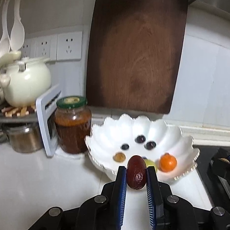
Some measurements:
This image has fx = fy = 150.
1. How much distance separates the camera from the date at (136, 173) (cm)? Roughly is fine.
11 cm
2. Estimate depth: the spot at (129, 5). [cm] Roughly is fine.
34 cm
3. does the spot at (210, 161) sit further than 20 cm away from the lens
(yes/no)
yes
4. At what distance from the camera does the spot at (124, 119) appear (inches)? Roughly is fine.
19 in
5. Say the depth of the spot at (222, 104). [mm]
453 mm
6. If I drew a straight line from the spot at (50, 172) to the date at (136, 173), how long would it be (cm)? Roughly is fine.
30 cm
